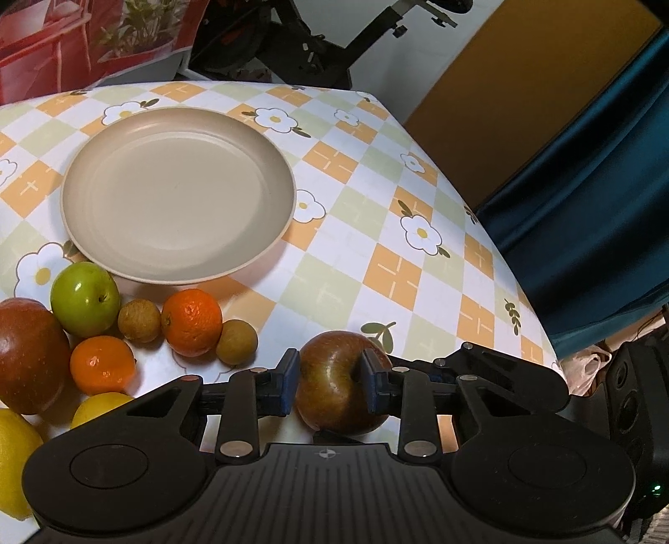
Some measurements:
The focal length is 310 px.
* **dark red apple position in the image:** (334, 384)
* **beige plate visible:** 1
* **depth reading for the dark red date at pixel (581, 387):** can't see any dark red date
